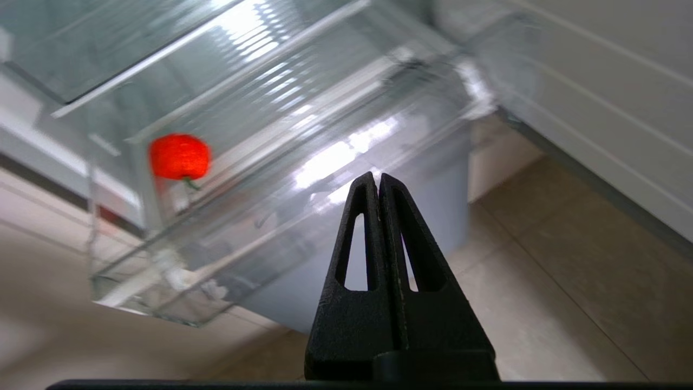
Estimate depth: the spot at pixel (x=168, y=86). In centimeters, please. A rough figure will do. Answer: The spot at pixel (x=168, y=86) sits 51 cm from the camera.
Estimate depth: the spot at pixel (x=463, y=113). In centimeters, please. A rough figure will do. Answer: The spot at pixel (x=463, y=113) sits 43 cm from the camera.
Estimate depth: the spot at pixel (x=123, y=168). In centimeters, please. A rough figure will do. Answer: The spot at pixel (x=123, y=168) sits 48 cm from the camera.
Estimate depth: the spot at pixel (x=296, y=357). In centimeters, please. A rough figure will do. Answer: The spot at pixel (x=296, y=357) sits 114 cm from the camera.
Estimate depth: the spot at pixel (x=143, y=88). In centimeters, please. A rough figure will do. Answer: The spot at pixel (x=143, y=88) sits 49 cm from the camera.
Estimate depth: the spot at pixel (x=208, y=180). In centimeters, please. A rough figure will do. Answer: The spot at pixel (x=208, y=180) sits 53 cm from the camera.
